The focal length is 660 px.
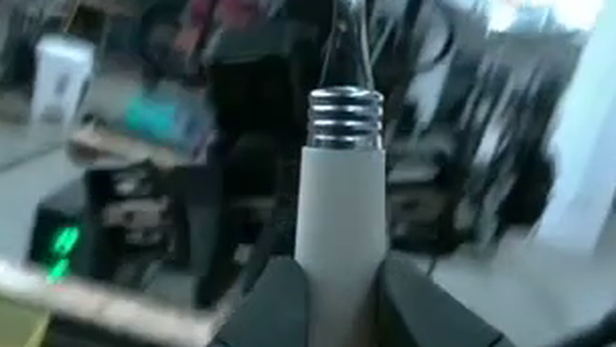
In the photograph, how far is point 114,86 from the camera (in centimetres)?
523.1

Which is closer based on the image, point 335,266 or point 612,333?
point 335,266

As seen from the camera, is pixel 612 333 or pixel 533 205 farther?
pixel 533 205

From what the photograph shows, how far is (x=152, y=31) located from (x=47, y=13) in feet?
2.854

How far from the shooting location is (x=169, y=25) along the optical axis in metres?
5.130

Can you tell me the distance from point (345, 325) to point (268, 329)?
26 millimetres

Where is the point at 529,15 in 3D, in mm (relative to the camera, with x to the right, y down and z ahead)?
(1552, -1110, 4680)

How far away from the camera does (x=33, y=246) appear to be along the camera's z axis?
218.6cm

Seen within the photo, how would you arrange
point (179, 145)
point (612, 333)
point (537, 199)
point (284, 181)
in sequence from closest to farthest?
point (284, 181) → point (612, 333) → point (179, 145) → point (537, 199)

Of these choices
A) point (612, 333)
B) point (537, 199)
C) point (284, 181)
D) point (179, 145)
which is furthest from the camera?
point (537, 199)

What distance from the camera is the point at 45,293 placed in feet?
2.484

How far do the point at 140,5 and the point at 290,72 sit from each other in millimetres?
5142

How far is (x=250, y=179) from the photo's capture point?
0.328 metres

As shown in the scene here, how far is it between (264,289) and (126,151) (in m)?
1.657

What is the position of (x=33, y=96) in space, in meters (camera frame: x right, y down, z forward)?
(-2.203, -0.618, 5.153)

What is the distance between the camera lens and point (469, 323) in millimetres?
80

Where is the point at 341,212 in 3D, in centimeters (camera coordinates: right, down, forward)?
(0.5, 0.6, 10.2)

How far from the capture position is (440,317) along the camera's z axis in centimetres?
8.1

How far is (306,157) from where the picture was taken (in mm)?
106

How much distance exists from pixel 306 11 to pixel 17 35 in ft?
17.970

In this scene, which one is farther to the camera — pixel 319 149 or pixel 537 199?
pixel 537 199

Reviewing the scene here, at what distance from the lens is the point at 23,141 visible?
4.660 metres
